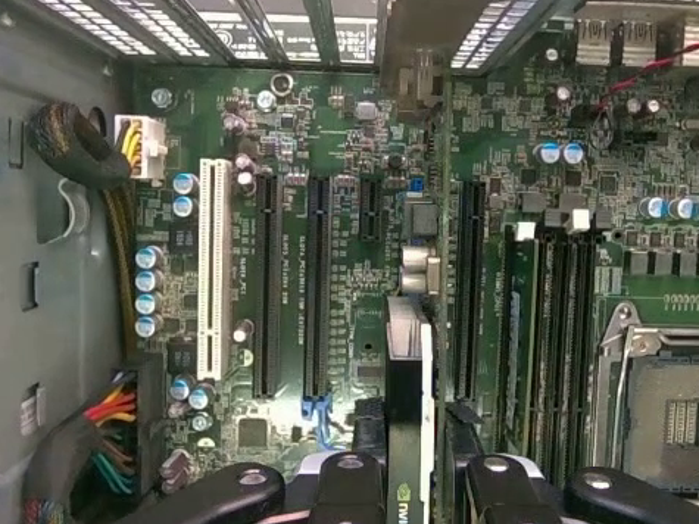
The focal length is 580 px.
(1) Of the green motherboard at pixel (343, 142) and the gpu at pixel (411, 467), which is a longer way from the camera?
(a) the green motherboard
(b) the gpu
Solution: a
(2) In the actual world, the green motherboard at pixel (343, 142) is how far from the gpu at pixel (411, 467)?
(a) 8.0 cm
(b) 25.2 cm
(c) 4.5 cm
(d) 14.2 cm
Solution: d
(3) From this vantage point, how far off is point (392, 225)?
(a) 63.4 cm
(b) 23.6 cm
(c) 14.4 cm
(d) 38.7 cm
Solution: b
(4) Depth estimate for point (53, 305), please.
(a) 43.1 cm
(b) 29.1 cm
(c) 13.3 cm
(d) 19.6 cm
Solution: d
